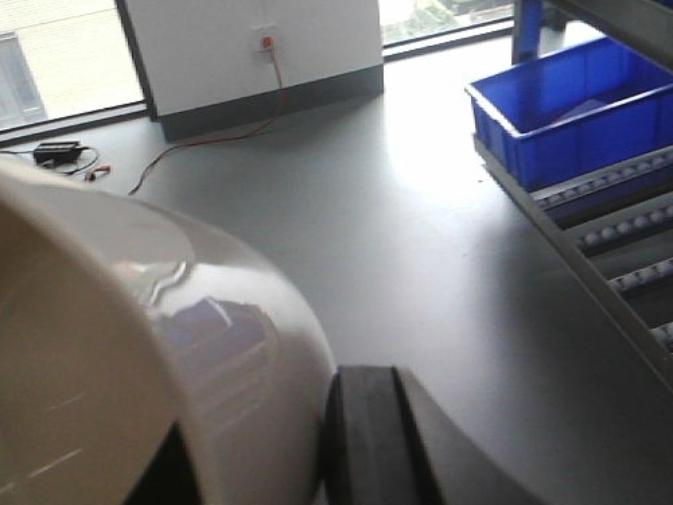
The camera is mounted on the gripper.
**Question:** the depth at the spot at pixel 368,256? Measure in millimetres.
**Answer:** around 1890 millimetres

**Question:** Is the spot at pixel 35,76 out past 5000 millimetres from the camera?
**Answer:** nope

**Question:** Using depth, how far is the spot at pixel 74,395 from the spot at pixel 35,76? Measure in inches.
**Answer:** around 118.4 inches

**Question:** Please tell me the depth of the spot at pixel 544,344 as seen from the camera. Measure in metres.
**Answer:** around 1.549 metres

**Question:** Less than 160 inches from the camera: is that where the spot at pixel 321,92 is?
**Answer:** yep

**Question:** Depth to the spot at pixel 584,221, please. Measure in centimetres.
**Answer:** around 153.4 centimetres

